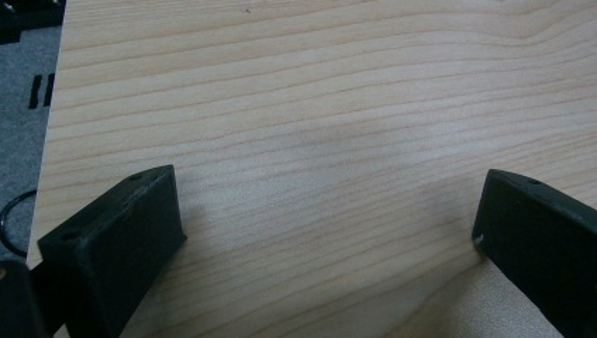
Input: closer one? the spot at column 21, row 200 / the spot at column 558, row 21
Output: It's the spot at column 558, row 21.
Input: Checking: how far is the spot at column 466, row 192 from my camera right now?
Output: I'd say 0.106 meters.
Input: From the camera's point of view, is the spot at column 186, row 237 or the spot at column 68, row 16 farther away?
Output: The farther one is the spot at column 68, row 16.
Input: I'd like the distance from the camera to the spot at column 280, row 183.
Output: Its depth is about 0.108 meters.
Input: Guess how far the spot at column 311, row 165 is from the lens.
Output: That's 0.110 meters.
Input: how far is it the spot at column 558, row 21 to the spot at column 68, row 16
Output: I'd say 0.225 meters.
Input: Find the real distance, not the image one, between the spot at column 311, row 165 and the spot at column 186, row 237.
Output: About 0.049 meters.
